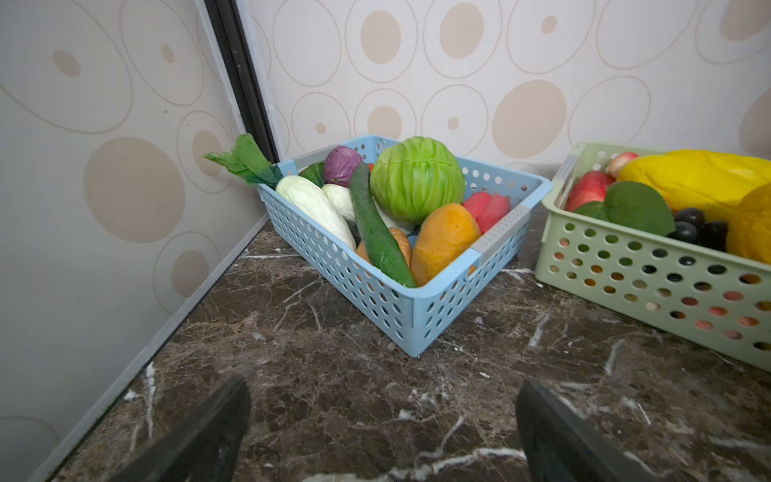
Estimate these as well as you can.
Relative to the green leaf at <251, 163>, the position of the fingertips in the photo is lower.
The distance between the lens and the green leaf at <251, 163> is 32.1 centimeters.
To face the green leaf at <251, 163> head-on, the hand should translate 15.2 centimeters to the left and 2.1 centimeters up.
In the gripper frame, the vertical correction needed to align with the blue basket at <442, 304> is 4.8 centimeters down.
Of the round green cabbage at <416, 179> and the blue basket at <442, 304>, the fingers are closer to the blue basket.
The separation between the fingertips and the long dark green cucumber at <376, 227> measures 15.7 centimeters.
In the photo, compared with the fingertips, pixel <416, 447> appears lower.
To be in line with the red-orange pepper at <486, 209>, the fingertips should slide 11.1 centimeters to the right.
